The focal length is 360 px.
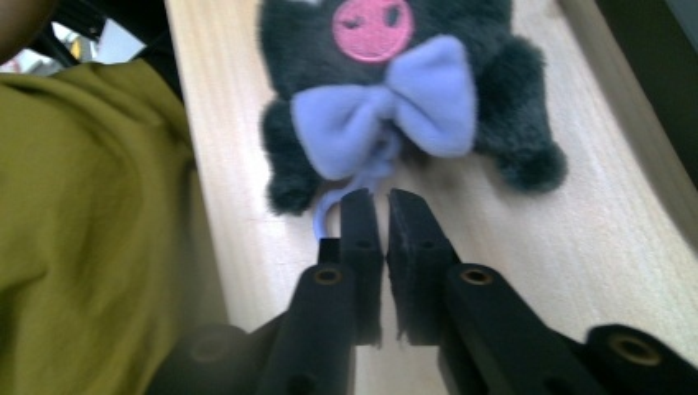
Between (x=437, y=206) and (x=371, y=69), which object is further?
(x=437, y=206)

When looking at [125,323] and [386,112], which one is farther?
[125,323]

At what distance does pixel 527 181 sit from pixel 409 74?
0.161 feet

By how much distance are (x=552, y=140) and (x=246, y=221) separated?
11.6 centimetres

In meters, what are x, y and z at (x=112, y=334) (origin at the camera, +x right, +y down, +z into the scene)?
(-0.135, 0.078, 0.203)

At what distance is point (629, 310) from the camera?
98 mm

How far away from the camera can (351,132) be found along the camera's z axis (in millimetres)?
101

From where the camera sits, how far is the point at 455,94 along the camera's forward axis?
9.1cm

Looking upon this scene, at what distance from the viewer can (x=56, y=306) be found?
7.79 inches

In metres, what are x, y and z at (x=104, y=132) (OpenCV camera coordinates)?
(-0.166, -0.045, 0.242)

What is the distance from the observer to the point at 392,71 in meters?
0.092

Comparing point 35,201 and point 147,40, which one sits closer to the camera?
point 35,201

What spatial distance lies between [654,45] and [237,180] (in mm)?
146

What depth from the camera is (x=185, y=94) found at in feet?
0.562

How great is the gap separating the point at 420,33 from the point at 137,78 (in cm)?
27.5

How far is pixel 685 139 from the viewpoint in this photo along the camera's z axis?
3.70 inches

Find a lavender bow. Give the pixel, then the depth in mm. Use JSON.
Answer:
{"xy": [387, 112], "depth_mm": 98}

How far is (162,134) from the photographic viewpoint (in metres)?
0.234
